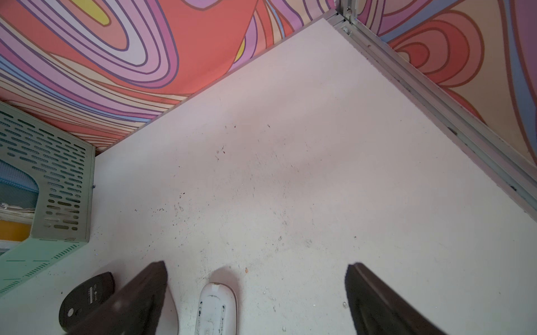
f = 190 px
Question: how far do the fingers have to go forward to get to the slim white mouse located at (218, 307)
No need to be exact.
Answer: Around 7 cm

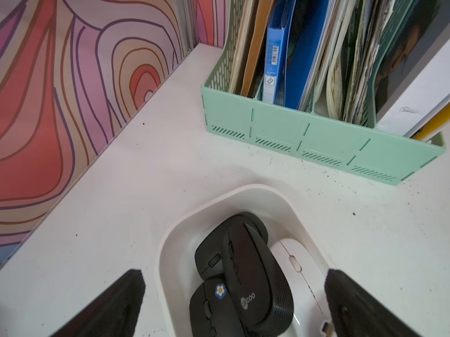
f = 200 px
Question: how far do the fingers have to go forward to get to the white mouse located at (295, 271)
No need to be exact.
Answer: Around 7 cm

